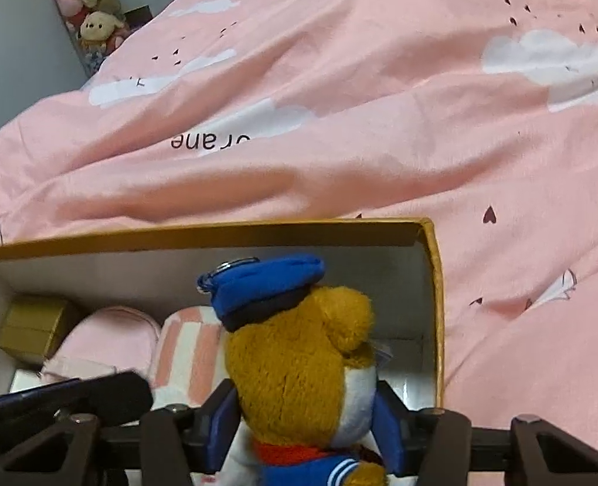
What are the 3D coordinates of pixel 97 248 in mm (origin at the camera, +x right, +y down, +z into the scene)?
(-111, 1, 224)

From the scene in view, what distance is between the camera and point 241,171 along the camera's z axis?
0.350m

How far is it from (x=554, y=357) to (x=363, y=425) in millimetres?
135

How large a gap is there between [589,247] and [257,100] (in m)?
0.340

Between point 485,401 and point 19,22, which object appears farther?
point 19,22

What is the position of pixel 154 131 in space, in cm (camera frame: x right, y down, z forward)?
(-15.7, -12.4, 45.3)

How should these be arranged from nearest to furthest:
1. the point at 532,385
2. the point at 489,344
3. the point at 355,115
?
the point at 532,385 < the point at 489,344 < the point at 355,115

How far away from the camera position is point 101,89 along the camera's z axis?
56.4 cm

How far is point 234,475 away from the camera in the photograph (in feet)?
0.566

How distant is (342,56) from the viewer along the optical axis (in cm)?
42.7

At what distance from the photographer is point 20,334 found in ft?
0.860

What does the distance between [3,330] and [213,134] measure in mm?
277

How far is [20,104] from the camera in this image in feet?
4.859

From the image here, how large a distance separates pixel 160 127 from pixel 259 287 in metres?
0.372

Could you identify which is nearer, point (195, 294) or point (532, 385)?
point (532, 385)

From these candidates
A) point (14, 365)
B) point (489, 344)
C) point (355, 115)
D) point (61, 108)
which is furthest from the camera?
point (61, 108)

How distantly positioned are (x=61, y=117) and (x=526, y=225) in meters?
0.551

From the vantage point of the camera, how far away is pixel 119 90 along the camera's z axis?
0.550m

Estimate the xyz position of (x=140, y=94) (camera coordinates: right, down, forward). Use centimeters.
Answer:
(-20.2, -19.4, 51.8)

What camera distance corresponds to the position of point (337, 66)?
422mm

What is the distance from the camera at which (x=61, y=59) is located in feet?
5.566

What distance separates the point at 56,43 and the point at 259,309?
6.893ft

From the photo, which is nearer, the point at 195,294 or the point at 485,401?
the point at 485,401
